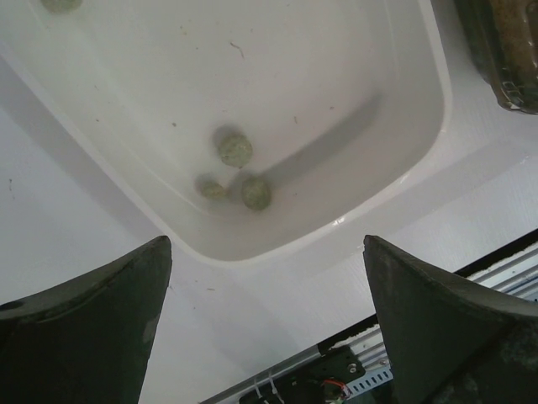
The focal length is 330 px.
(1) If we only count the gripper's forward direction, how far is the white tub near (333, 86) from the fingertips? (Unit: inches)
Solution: About 8.5 in.
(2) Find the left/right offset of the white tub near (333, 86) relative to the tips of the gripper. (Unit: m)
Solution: 0.065 m to the right to line up with the white tub near (333, 86).
